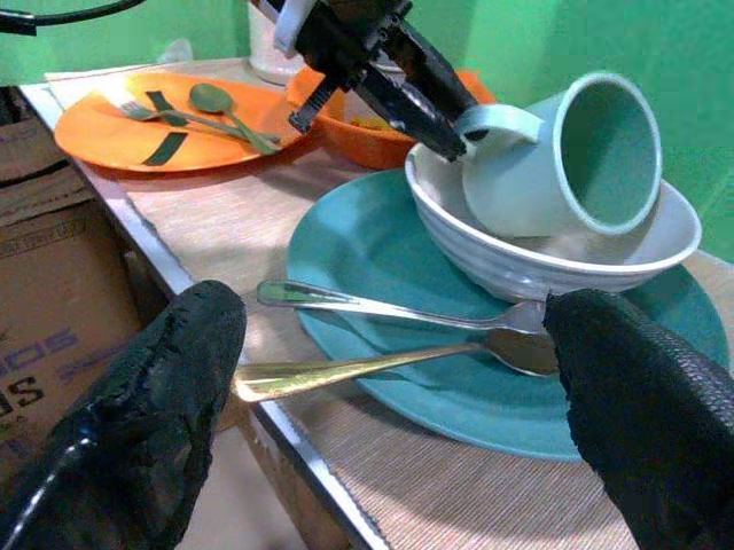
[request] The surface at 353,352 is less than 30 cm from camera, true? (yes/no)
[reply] Yes
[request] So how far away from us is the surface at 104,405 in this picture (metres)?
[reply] Roughly 0.059 m
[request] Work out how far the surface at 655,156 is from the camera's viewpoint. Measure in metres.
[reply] Roughly 0.251 m
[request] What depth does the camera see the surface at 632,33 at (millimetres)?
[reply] Roughly 344 mm
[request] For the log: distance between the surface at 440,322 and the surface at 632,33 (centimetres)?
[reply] Roughly 28.4 cm
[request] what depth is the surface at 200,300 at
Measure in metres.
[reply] Roughly 0.087 m
